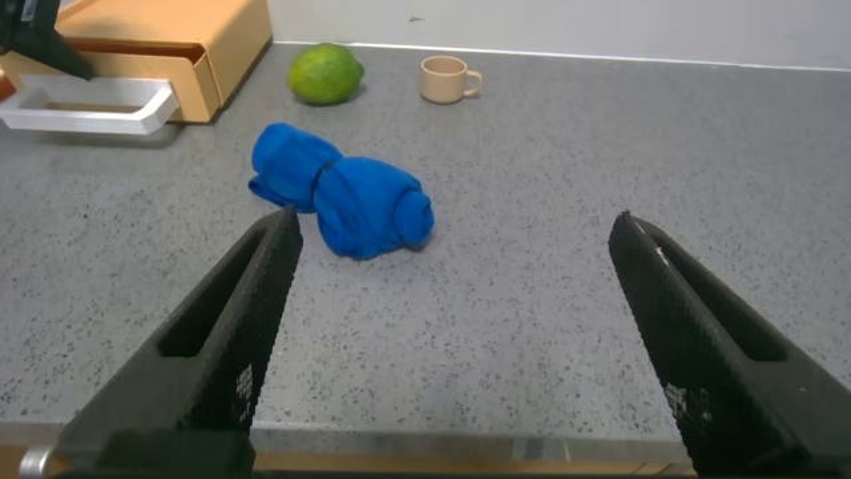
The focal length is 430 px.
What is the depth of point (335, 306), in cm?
30.8
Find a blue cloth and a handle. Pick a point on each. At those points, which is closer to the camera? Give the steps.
Blue cloth: at (367, 200), depth ≈ 32.3 cm
Handle: at (471, 92), depth ≈ 52.7 cm
Comparison: 32.3 < 52.7
Closer: blue cloth
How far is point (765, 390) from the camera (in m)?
0.066
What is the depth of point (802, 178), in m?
0.436
